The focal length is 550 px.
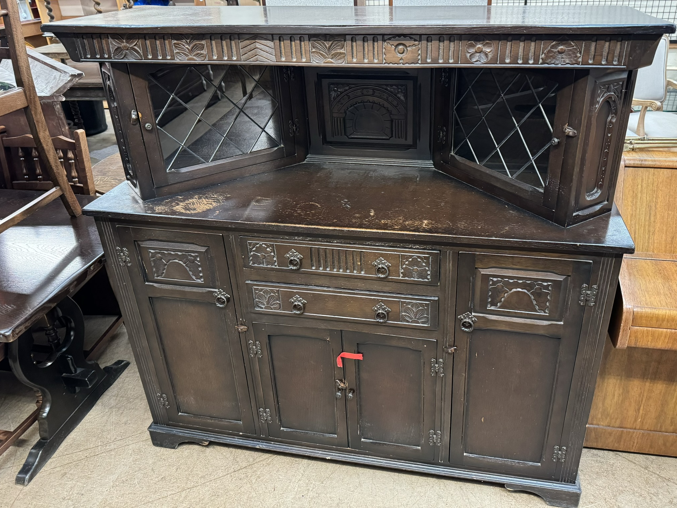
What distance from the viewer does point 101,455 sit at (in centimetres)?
240

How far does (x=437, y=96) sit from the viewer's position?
203cm

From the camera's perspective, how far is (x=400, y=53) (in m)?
1.58

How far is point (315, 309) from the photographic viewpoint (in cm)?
195

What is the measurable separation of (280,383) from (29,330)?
113 centimetres

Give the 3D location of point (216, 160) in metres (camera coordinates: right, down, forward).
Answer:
(-0.48, -0.37, 2.14)

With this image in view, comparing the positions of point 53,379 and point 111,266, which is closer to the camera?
point 111,266

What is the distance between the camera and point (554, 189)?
1.68 m

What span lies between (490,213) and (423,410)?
0.78 meters

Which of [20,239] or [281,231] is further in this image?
[20,239]

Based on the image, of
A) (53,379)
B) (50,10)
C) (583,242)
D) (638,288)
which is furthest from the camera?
(50,10)

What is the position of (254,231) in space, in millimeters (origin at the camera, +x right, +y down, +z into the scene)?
(-285, -77, 1863)

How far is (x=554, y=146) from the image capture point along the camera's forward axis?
1634mm

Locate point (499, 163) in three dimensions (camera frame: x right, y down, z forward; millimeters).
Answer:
(555, -312, 1888)

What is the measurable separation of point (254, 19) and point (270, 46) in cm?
26

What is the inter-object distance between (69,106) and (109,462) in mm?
4110

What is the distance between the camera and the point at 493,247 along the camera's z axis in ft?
5.52

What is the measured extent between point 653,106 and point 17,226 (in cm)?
316

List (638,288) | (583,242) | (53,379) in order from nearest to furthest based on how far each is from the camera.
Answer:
(583,242), (638,288), (53,379)

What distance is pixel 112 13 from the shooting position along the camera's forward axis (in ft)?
6.70

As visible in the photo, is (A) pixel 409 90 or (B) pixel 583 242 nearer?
(B) pixel 583 242

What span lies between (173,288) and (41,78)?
169 cm

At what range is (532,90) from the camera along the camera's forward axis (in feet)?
5.47
